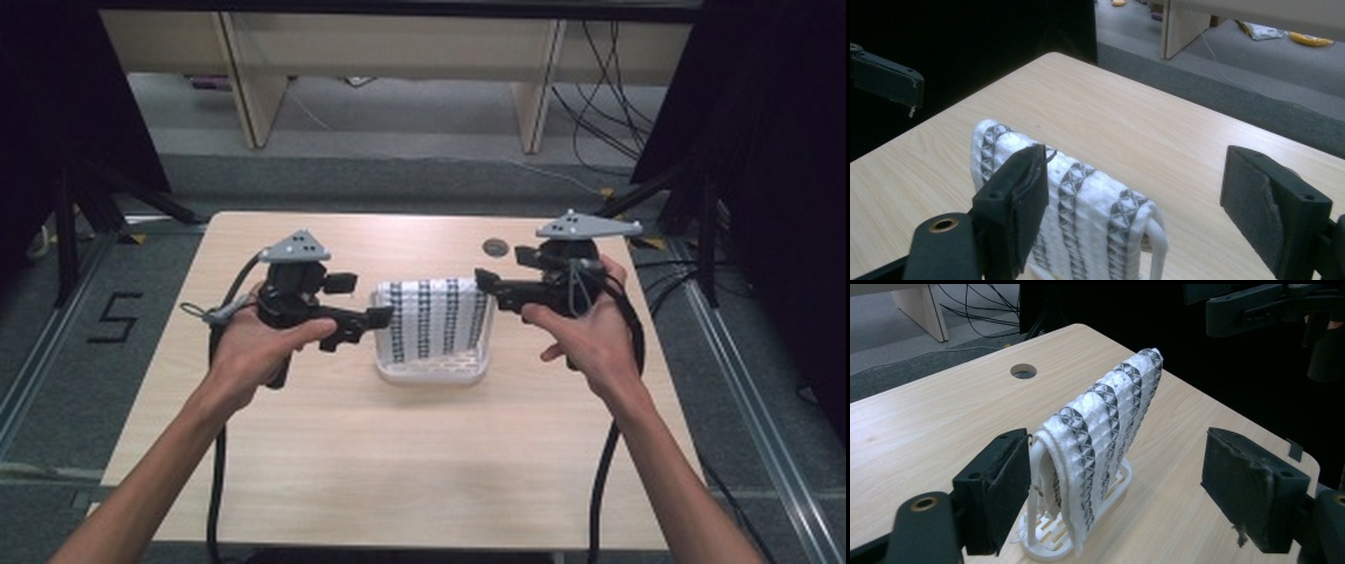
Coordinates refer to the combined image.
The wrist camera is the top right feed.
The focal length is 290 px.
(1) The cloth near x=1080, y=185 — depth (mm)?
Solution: about 160 mm
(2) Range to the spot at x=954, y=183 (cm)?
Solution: about 42.6 cm
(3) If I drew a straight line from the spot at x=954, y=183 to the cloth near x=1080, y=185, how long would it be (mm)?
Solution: about 333 mm
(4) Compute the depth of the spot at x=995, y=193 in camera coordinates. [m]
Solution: about 0.069 m
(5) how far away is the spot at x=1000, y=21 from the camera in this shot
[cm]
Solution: about 129.3 cm
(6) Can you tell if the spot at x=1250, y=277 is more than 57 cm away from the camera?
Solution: no
